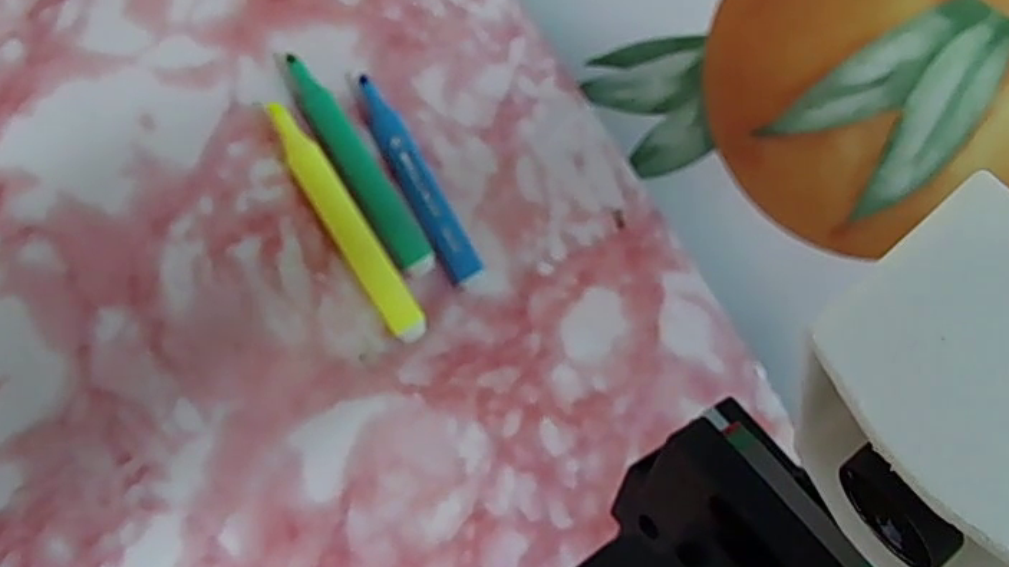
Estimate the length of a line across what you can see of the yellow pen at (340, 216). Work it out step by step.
True size ≈ 12.3 cm
Opposite edges: (270, 104), (416, 337)
Size in the image = √((416 − 270)² + (337 − 104)²) = 275 px
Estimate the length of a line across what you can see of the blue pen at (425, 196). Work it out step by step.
True size ≈ 11.5 cm
Opposite edges: (360, 77), (469, 277)
Size in the image = √((469 − 360)² + (277 − 77)²) = 228 px
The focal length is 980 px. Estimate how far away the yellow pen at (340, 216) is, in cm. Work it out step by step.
Distance from the camera = focal length × true size ÷ size in the image = 980 × 12.3 ÷ 275 = 43.8 cm
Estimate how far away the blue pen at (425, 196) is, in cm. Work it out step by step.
Distance from the camera = focal length × true size ÷ size in the image = 980 × 11.5 ÷ 228 = 49.4 cm
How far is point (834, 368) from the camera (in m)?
0.094
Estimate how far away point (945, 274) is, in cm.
9.4
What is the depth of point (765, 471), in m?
0.163
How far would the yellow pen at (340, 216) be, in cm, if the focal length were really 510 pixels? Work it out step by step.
Distance from the camera = focal length × true size ÷ size in the image = 510 × 12.3 ÷ 275 = 22.8 cm
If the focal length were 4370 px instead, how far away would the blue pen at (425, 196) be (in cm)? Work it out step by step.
Distance from the camera = focal length × true size ÷ size in the image = 4370 × 11.5 ÷ 228 = 220.4 cm
